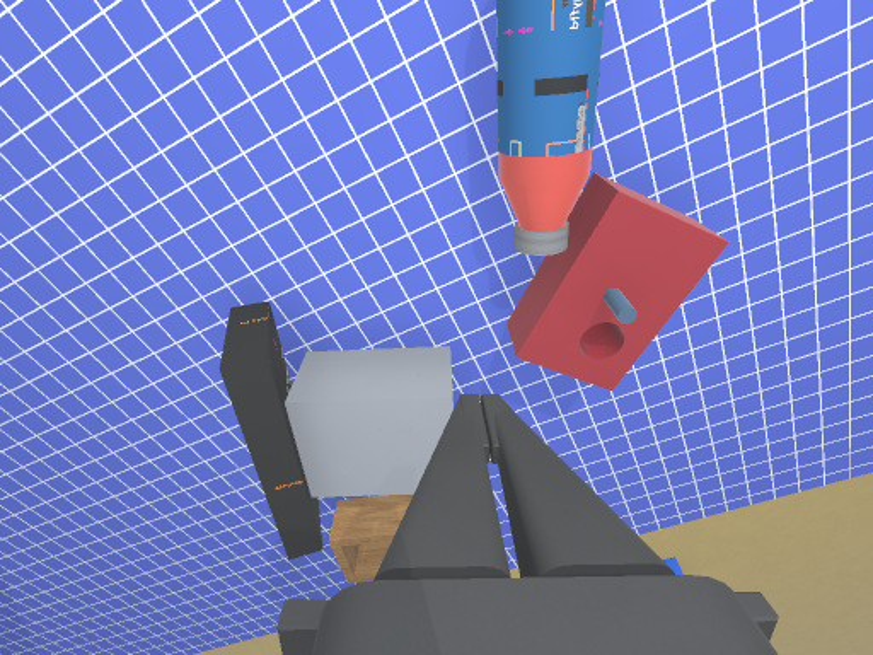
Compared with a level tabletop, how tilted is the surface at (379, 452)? 0°
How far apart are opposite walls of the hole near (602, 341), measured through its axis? 27 mm
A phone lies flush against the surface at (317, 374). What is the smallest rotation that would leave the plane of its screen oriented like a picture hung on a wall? 0°
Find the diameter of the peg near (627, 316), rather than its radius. 10 mm
